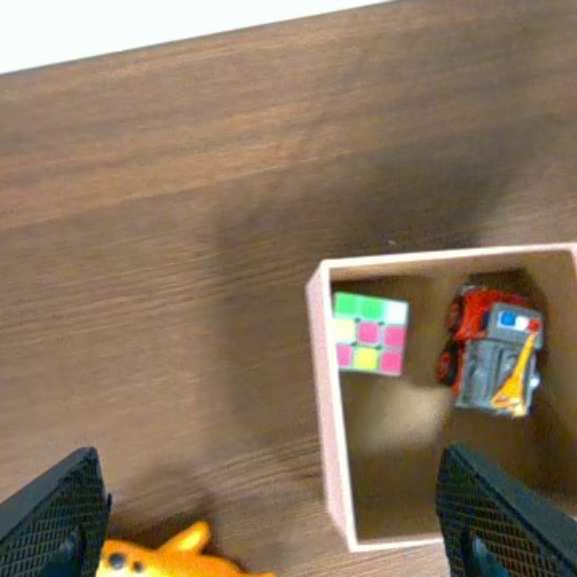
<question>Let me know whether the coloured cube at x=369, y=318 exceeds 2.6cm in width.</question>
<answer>Yes.</answer>
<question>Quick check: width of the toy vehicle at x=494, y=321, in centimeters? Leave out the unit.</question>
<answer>7.3</answer>
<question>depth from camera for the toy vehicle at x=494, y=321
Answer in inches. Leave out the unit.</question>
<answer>15.1</answer>
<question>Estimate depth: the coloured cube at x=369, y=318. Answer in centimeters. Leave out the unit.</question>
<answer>39.1</answer>
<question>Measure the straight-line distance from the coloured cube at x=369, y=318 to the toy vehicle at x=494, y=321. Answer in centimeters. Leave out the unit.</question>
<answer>9.2</answer>
